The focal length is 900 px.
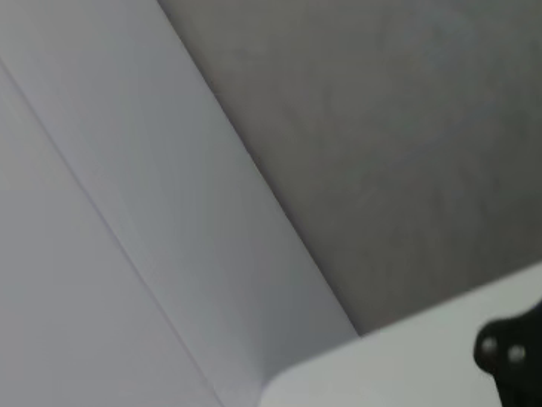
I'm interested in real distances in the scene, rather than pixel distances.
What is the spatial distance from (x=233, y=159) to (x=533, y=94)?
1.031ft

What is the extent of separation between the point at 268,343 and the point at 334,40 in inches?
12.59

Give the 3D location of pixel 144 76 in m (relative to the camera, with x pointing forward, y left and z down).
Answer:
(0.880, 0.124, -0.125)

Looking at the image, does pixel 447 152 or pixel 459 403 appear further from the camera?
pixel 447 152

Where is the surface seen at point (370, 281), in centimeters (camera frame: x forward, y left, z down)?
(105.3, -11.3, 8.9)

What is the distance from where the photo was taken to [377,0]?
0.92 meters

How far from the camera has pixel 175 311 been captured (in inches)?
30.19

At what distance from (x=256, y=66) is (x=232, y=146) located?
9.3cm

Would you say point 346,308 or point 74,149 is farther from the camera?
point 346,308

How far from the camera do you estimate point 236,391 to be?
2.654 ft

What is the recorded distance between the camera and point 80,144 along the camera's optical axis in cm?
73.4

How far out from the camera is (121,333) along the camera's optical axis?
686 mm

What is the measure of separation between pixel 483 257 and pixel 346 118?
216mm

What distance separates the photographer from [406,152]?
0.98 m

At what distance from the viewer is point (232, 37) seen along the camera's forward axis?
0.97m

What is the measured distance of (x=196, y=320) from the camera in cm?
79.3

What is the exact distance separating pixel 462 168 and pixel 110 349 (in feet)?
1.54

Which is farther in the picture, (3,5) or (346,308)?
(346,308)

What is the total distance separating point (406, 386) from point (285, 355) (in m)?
0.22

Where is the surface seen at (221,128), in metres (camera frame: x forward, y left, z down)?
(0.993, 0.054, -0.083)

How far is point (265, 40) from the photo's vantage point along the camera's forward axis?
0.96m
